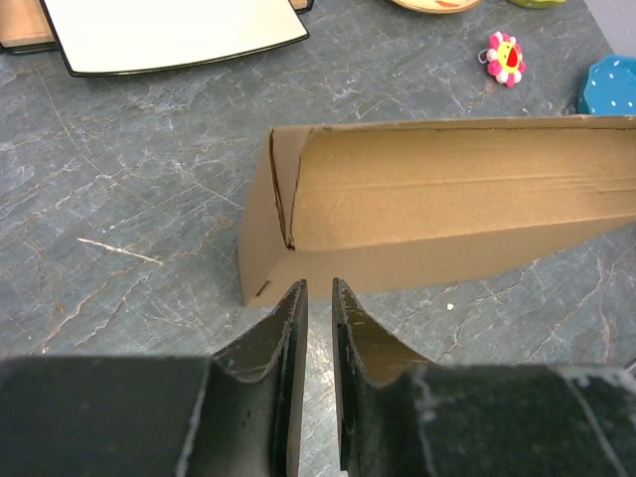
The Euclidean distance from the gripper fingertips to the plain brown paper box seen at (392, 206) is 5.9cm.
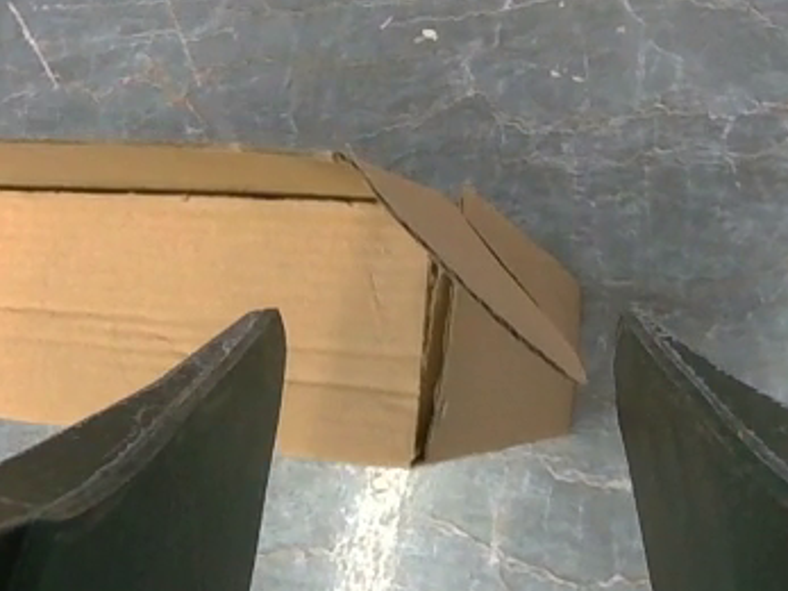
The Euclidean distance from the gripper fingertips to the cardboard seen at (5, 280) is 14.2cm.
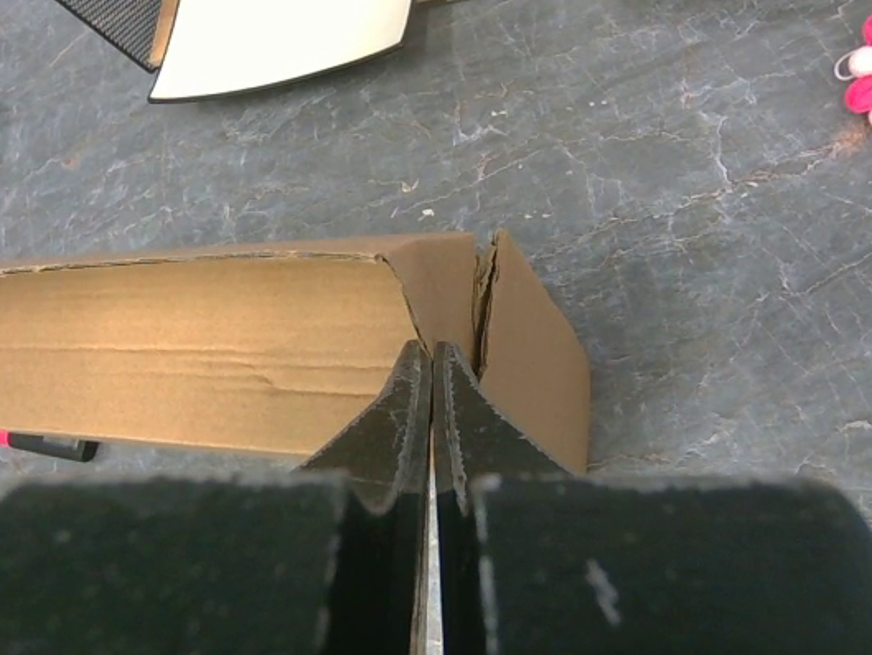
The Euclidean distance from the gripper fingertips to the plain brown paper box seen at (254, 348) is 7.0cm.
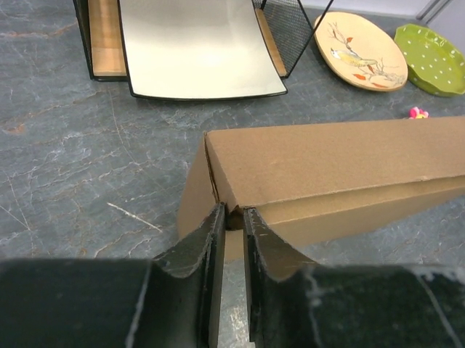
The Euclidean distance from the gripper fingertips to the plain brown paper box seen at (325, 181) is 5.7cm.
